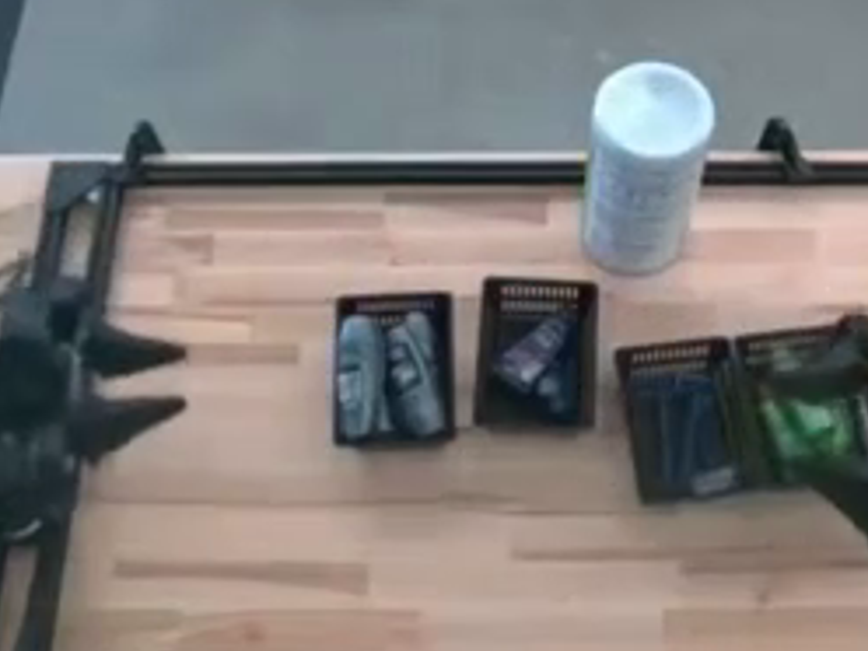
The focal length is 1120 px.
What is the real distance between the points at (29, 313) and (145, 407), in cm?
10.4
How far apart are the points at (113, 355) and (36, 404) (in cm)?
7.6
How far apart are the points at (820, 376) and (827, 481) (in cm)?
8.8
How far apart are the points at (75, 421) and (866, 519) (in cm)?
55.0
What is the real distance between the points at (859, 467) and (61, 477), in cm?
53.9
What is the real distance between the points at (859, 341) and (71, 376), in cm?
58.3
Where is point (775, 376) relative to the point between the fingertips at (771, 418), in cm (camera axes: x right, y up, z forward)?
0.8, 2.8, 2.1
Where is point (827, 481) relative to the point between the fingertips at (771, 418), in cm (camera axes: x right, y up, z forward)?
3.3, -4.1, -2.1
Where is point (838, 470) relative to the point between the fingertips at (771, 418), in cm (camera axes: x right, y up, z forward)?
3.7, -3.3, -3.0
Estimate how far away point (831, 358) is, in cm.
81.3
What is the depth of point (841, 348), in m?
0.814
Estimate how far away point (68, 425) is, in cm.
76.0
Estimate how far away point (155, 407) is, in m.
0.810
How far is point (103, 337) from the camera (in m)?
0.842
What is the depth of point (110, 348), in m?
0.849
